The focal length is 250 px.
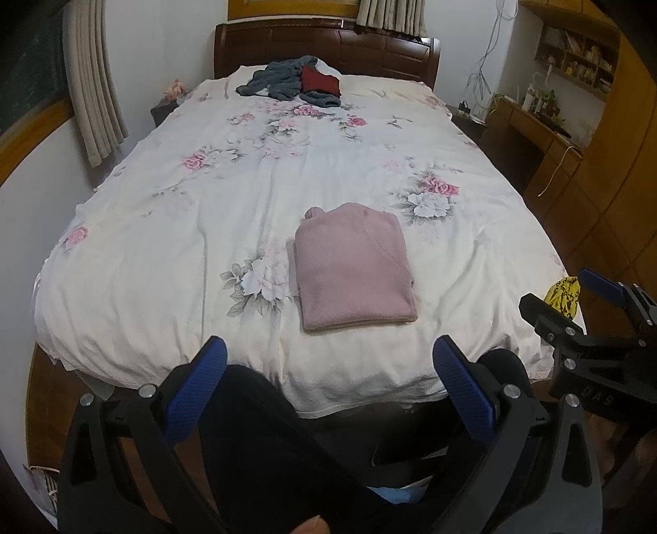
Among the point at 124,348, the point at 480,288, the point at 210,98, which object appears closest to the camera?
the point at 124,348

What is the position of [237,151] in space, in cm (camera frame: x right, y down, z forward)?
(-33.3, -43.1, 80.3)

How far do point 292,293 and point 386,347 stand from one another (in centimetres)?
20.8

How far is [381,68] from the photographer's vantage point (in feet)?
4.726

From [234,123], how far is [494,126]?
7.161ft

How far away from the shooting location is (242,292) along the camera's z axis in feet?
1.551

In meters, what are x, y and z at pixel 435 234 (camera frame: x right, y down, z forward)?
(0.274, -0.093, 0.609)

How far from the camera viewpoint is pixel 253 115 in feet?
3.263

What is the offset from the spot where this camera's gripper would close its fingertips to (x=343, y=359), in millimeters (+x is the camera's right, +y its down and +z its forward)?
(25, 124, 305)

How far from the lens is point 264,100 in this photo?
110.9cm

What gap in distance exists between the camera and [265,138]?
0.869 metres

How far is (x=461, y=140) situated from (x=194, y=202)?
126.4 cm

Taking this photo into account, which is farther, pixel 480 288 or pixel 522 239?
pixel 522 239

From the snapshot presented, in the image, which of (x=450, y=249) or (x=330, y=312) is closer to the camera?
(x=330, y=312)

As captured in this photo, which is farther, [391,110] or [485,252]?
[391,110]

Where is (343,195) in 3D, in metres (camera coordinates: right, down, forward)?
(0.039, -0.212, 0.693)

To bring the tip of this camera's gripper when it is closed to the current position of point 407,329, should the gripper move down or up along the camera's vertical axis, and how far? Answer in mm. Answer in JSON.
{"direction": "down", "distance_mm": 79}

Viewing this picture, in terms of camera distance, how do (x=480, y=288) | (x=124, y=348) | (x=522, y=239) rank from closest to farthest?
(x=124, y=348) < (x=480, y=288) < (x=522, y=239)

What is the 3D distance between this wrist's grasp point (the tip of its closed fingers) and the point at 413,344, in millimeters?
377

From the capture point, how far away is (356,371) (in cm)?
43.7

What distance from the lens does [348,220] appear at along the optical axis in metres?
0.593

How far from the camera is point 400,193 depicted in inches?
28.02

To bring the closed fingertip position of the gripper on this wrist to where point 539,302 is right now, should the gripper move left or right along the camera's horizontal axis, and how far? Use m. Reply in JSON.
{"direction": "right", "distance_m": 0.162}

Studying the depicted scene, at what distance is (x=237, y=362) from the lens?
16.26 inches

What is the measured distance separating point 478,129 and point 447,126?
2.674 feet

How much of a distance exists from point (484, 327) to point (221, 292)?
55.8 cm

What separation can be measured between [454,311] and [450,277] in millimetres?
85
